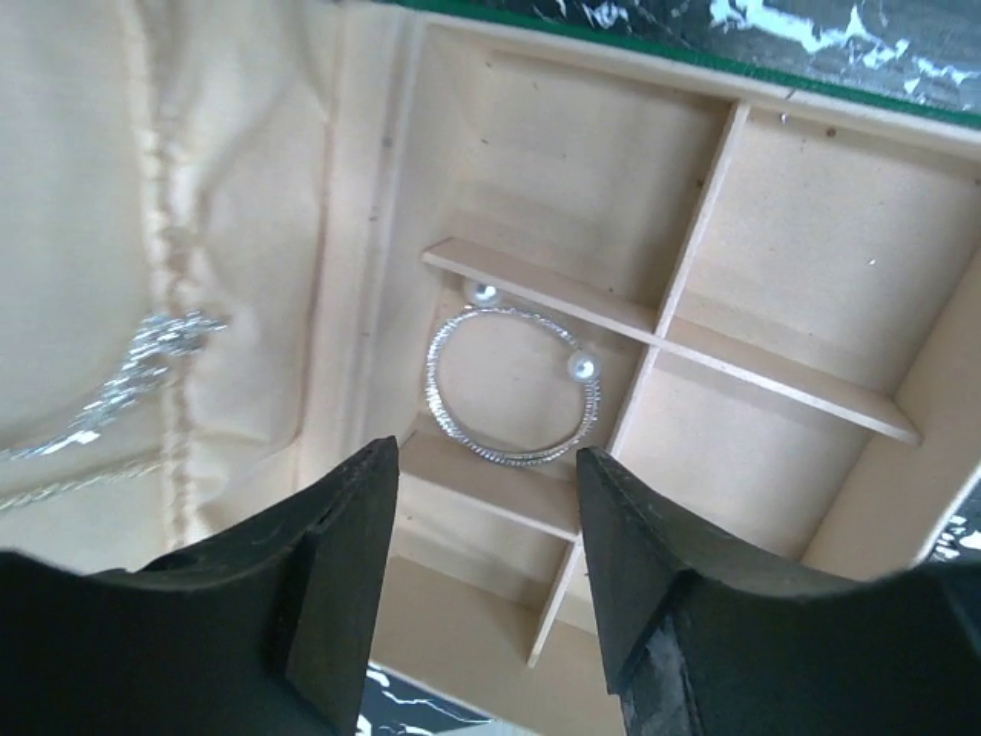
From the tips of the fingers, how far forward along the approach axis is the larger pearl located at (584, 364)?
roughly 65 millimeters

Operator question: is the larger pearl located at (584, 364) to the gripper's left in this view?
no

